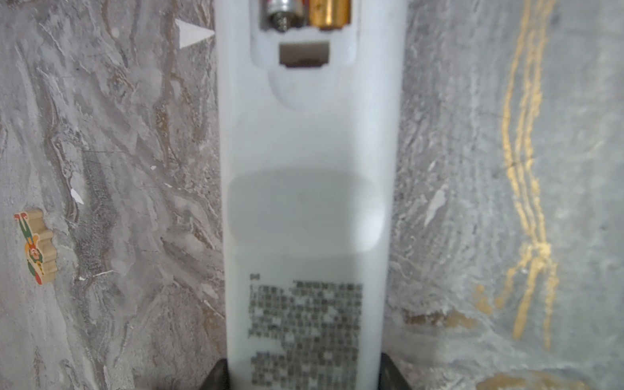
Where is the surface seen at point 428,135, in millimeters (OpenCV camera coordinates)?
(36, -17, 86)

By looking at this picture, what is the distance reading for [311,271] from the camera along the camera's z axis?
7.3 cm

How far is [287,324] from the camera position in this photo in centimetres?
7.5

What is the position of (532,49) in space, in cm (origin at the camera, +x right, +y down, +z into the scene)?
(5.6, -3.4, 7.5)

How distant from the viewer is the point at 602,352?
0.079m

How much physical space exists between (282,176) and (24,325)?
36.3 cm

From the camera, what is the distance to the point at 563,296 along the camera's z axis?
3.17 inches

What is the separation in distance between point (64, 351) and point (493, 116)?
13.79 inches

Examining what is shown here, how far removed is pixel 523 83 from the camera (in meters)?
0.076

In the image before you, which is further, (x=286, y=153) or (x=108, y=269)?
(x=108, y=269)

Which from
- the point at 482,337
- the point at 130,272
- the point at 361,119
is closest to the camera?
the point at 361,119

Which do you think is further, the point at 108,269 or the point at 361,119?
the point at 108,269

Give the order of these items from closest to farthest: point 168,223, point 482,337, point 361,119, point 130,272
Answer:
point 361,119
point 482,337
point 168,223
point 130,272

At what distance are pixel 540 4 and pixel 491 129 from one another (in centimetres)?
2.8

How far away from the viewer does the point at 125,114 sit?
0.135 metres

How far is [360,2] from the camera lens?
6.6 centimetres

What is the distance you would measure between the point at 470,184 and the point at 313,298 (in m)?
0.057

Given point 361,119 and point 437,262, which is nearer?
point 361,119

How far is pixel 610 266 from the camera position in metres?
0.075

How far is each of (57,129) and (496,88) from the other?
0.724 feet

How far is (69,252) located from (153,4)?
0.172 meters

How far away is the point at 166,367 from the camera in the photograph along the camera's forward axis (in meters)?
0.167

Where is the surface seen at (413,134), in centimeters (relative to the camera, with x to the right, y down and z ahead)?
(3.2, -1.7, 8.8)
